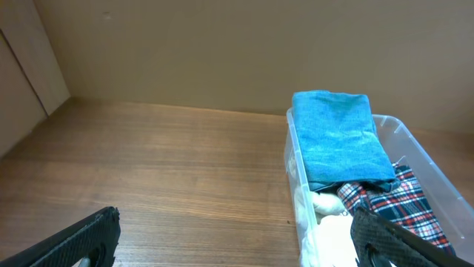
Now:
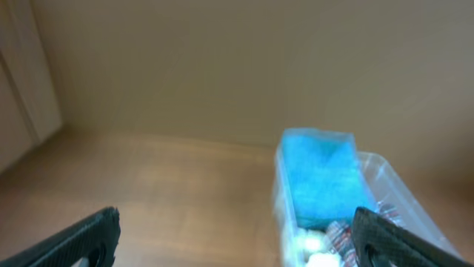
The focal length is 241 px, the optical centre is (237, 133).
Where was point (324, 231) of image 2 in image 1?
[336, 193]
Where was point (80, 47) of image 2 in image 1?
[77, 12]
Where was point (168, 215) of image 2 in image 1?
[179, 181]
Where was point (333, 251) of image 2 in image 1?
[345, 213]
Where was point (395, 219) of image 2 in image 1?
[410, 181]
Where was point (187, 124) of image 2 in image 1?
[193, 91]
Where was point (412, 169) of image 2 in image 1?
[429, 131]
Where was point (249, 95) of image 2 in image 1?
[257, 57]
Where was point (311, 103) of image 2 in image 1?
[323, 64]
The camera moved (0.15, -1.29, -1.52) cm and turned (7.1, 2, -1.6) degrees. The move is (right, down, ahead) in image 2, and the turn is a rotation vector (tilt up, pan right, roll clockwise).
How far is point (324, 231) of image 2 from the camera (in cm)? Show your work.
Match in image 1: (336, 193)
Lens distortion: small
Without the rotation = (336, 193) rotated by (-7.1, -2, 1.6) degrees = (328, 228)
Parallax in x = 328 - 324 = 4 px, too small to triangulate
Depth by eye ≈ 44.6 cm
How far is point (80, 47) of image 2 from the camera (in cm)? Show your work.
Match in image 1: (77, 12)
Lens distortion: small
Without the rotation = (77, 12) rotated by (-7.1, -2, 1.6) degrees = (77, 41)
Parallax in y = 41 - 47 = -6 px, too small to triangulate
Depth by eye ≈ 63.5 cm
